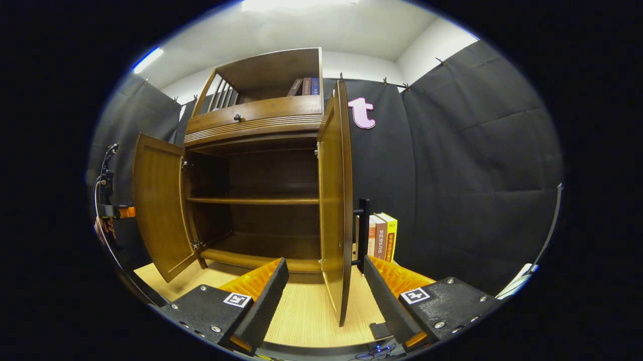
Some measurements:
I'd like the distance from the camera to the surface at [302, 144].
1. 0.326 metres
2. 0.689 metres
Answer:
2. 0.689 metres
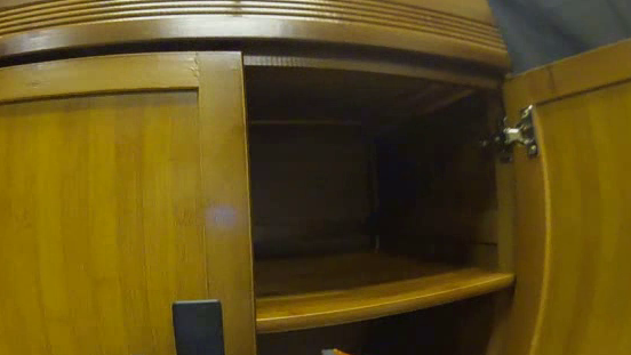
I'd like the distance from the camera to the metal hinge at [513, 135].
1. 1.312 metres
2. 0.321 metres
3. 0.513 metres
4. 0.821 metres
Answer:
2. 0.321 metres
